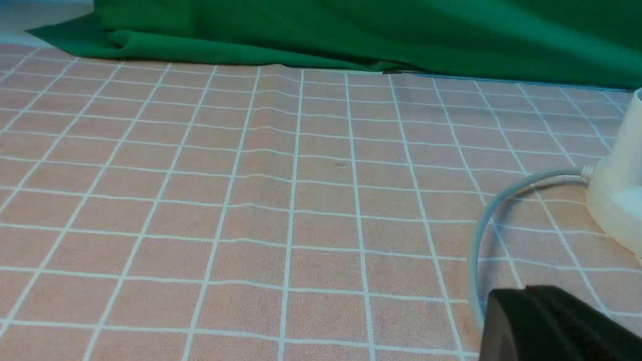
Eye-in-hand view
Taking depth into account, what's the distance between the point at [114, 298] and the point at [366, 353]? 0.147 m
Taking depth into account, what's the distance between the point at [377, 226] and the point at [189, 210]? 0.135 m
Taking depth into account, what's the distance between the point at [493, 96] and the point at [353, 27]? 0.170 m
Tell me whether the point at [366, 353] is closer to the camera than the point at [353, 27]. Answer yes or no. yes
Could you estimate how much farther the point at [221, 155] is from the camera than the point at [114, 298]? 0.141 m
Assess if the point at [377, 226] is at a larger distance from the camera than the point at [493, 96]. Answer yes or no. no
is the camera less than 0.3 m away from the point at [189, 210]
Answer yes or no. no
